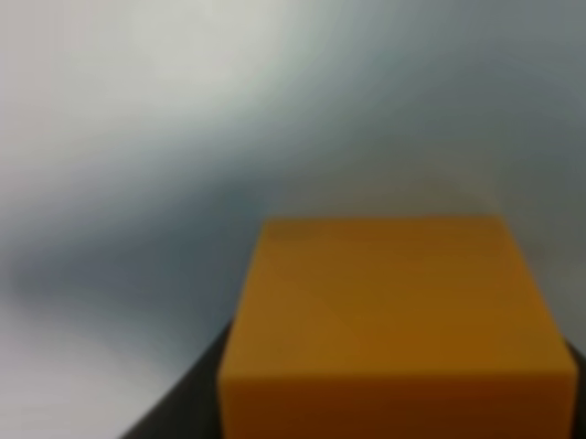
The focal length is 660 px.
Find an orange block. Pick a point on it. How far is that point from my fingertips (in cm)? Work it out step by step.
Where the fingertips would meet: pixel (376, 349), depth ≈ 12.0 cm
Orange block: pixel (397, 329), depth ≈ 8.8 cm
Forward = object depth − fingertip depth = 8.8 − 12.0 = -3.2 cm
Right of the fingertips ≈ 0.2 cm
Down from the fingertips ≈ -1.1 cm
Total distance = √(forward² + right² + down²) = √((-3.2)² + 0.2² + (-1.1)²) = 3.4 cm
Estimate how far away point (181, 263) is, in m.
0.116
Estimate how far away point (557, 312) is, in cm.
11.8
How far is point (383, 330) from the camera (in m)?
0.088
